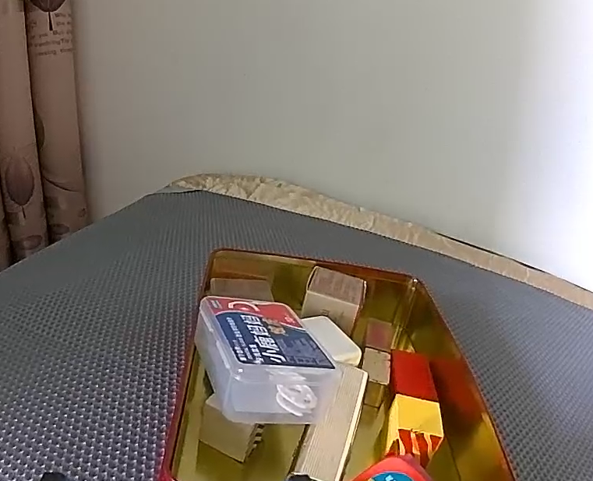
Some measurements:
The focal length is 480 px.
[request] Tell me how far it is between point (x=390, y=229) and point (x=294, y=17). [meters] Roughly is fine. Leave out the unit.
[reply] 0.32
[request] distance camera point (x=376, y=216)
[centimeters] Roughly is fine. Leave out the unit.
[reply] 65
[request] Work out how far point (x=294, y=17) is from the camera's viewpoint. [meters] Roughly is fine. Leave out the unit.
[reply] 0.62
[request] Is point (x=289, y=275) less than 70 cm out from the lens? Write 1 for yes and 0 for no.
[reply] 1
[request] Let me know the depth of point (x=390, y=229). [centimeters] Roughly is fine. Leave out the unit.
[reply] 63
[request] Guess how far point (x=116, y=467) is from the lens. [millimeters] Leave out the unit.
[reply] 230
